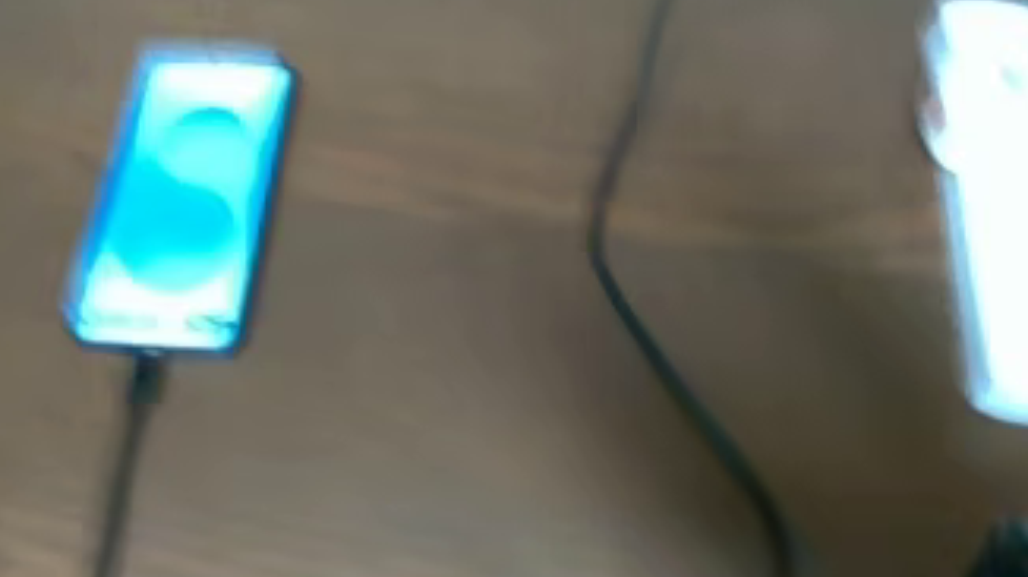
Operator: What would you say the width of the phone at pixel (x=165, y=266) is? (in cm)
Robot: about 8.1 centimeters
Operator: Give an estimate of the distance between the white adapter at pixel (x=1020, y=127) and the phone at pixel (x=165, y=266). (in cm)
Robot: about 36.2 centimeters
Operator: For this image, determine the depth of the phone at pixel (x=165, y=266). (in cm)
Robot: about 44.7 centimeters
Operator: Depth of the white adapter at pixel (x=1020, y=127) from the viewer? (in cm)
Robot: about 41.5 centimeters
